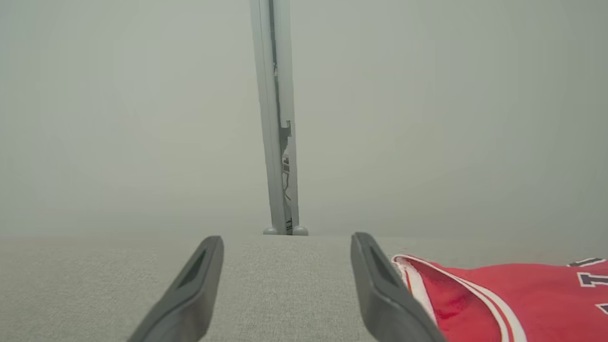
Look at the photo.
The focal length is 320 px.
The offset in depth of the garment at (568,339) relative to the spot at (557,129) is -44.3 cm.
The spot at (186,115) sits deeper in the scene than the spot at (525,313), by 50.4 cm.
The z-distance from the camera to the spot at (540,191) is 68.4 cm.
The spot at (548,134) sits 66.4 cm from the camera.
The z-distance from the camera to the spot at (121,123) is 76.6 cm.
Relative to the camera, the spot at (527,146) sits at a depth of 67.4 cm.
